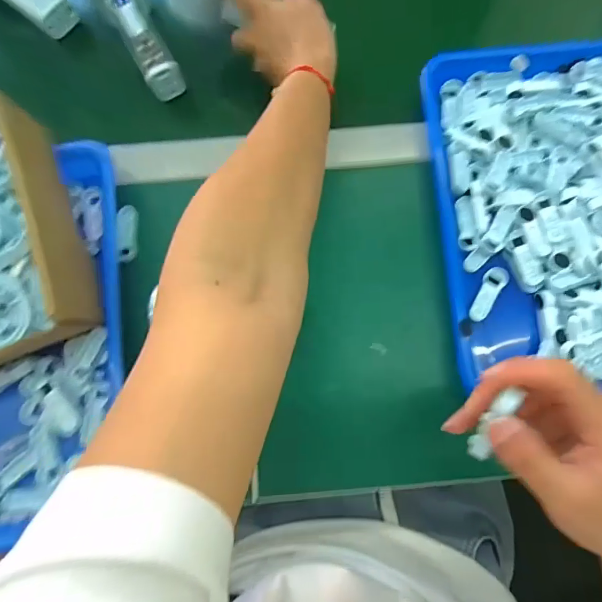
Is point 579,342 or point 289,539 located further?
point 289,539

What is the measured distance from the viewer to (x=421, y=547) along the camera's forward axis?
0.371 metres

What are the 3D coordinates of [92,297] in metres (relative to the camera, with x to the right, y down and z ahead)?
(-0.172, -0.003, 0.372)

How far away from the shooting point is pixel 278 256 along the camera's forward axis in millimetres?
224

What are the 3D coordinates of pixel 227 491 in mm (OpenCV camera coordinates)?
(-28, 75, 168)

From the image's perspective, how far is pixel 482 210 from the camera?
354 millimetres

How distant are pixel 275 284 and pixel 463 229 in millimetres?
224

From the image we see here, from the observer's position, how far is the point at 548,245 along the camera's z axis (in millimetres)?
332

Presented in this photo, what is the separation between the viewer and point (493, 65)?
1.220 feet

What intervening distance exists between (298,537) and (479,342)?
234 millimetres

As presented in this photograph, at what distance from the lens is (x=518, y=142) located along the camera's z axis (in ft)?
1.197

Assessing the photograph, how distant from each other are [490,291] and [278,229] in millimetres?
219

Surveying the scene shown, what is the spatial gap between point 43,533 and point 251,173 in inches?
6.95

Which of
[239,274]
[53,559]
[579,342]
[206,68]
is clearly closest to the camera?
[53,559]

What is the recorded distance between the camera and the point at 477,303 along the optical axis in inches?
13.65

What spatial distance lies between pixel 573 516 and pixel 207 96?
56.4 centimetres

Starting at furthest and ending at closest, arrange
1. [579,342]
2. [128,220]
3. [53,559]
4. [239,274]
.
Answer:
[128,220] > [579,342] > [239,274] > [53,559]

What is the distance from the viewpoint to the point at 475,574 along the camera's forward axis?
363 millimetres

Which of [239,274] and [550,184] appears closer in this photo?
[239,274]

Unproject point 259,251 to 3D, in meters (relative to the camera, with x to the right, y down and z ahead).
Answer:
(-0.020, -0.026, 0.217)

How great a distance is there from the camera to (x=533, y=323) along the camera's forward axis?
34.3 centimetres

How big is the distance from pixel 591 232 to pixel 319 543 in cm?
36.2

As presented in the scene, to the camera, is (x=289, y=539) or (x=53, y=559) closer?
(x=53, y=559)
